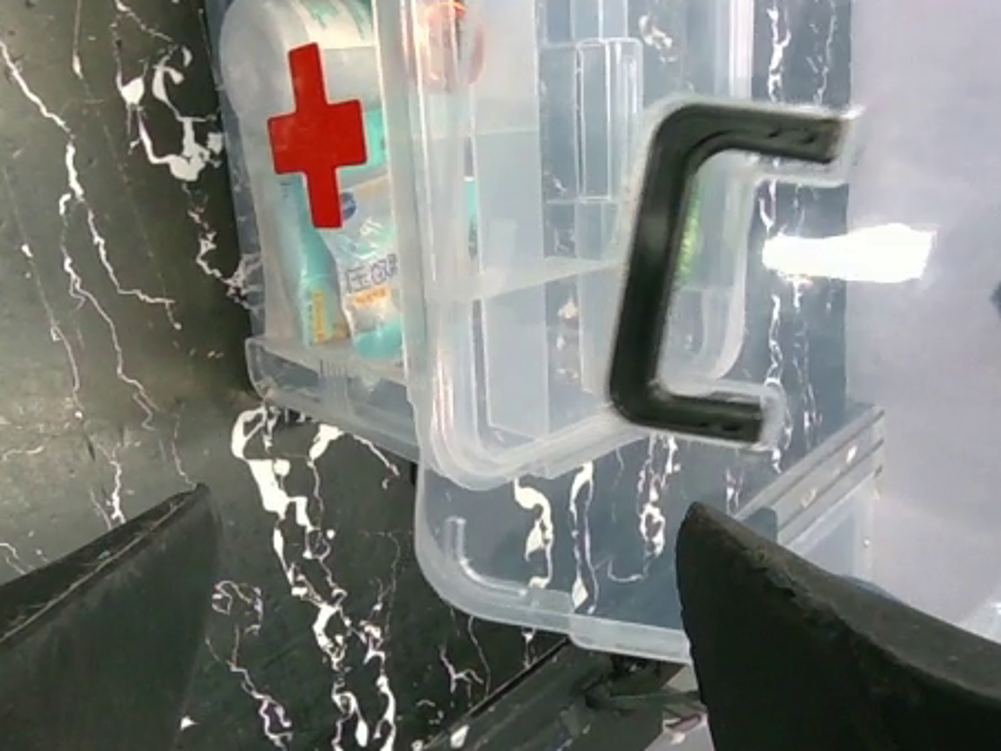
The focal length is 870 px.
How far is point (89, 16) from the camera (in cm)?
28.3
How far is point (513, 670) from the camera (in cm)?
49.7
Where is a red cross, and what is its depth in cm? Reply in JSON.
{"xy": [319, 140], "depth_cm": 27.5}
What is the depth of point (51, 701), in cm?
8.8
